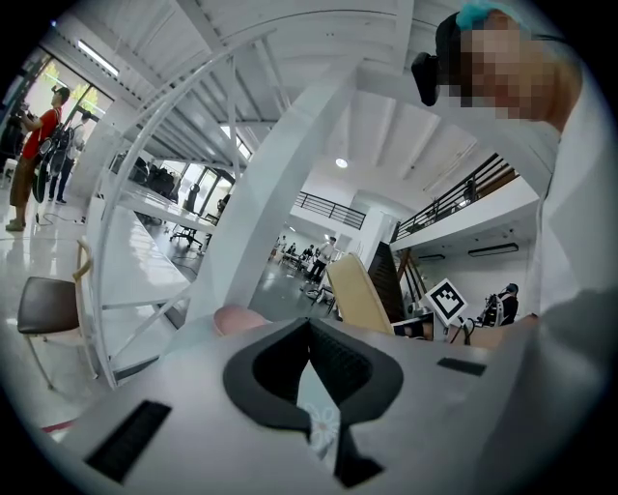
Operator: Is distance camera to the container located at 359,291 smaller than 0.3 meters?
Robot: yep
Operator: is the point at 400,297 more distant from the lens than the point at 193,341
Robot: yep
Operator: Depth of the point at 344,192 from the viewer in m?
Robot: 6.53
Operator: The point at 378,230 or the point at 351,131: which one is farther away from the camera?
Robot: point at 351,131
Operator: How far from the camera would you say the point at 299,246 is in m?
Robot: 6.13
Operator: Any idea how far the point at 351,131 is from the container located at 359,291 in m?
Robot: 6.95
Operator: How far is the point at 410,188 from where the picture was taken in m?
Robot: 5.90
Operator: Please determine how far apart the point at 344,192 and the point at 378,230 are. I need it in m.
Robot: 4.76
